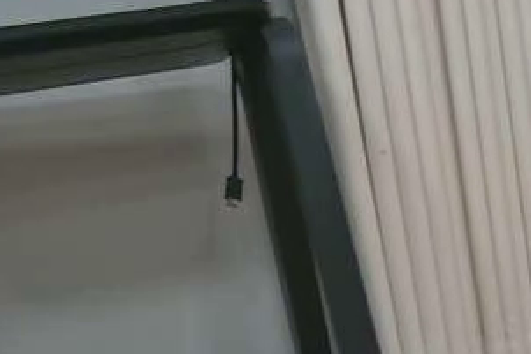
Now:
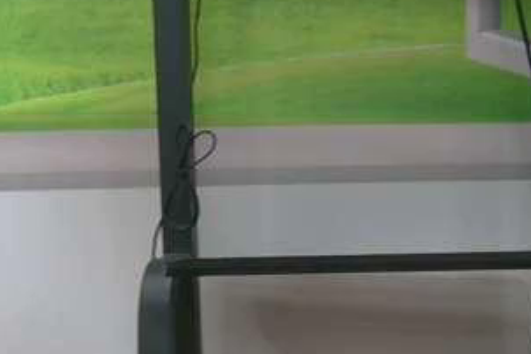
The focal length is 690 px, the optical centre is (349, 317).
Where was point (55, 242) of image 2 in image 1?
out of view
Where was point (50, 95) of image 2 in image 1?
out of view
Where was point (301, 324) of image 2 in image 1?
out of view
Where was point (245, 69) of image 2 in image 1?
out of view
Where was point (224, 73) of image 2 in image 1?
out of view
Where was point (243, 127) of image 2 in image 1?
out of view
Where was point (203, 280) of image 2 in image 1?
out of view
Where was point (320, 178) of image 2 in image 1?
out of view
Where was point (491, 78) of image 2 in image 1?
out of view
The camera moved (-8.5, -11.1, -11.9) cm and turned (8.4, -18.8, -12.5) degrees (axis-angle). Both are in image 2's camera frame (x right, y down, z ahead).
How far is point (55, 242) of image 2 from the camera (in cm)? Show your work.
In image 1: out of view, so can't triangulate
Depth ~ 102.9 cm
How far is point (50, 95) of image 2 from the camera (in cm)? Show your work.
In image 1: out of view, so can't triangulate
Depth ~ 100.8 cm
